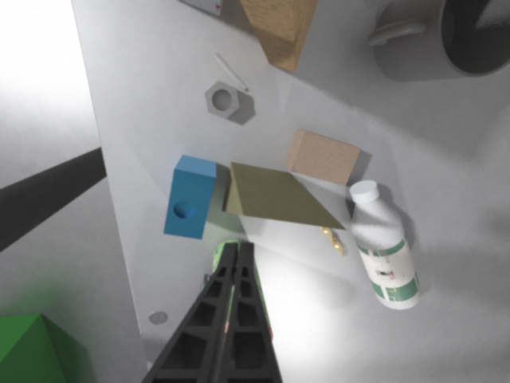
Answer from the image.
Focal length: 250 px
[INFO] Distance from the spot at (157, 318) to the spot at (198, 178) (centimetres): 24
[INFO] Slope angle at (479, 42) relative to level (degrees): 90
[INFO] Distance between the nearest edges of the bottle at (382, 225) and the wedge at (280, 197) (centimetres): 7
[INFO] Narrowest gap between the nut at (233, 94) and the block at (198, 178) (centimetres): 5
